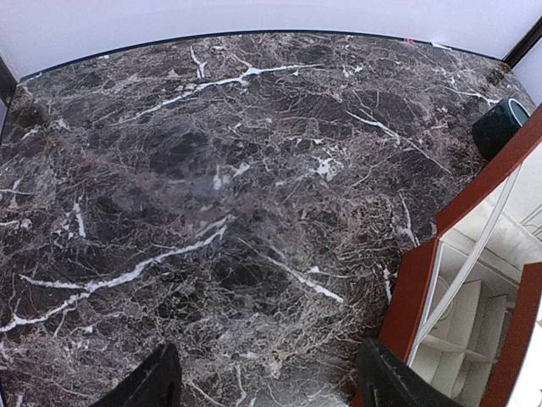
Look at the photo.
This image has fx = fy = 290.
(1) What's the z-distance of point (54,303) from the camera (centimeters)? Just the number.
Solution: 21.9
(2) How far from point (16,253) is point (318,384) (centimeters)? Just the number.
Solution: 33.1
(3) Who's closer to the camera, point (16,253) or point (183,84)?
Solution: point (16,253)
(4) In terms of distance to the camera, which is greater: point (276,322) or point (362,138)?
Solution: point (362,138)
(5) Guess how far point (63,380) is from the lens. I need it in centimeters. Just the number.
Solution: 19.2
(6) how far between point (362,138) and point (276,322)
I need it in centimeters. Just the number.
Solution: 23.3
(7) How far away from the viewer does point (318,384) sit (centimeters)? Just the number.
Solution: 22.8
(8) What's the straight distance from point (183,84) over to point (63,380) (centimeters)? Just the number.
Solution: 35.3
